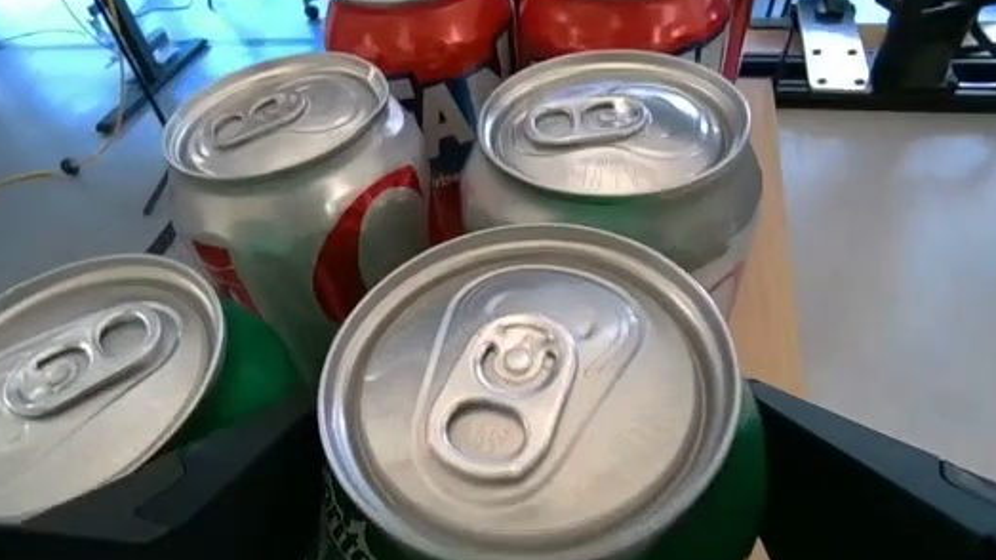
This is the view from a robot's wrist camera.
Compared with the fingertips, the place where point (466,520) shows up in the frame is lower.
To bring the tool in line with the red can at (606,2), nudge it right.
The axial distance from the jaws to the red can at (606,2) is 91 mm.
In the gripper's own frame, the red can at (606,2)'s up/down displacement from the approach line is 76 mm up.
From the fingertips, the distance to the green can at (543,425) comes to 41 mm.
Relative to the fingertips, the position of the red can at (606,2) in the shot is higher.
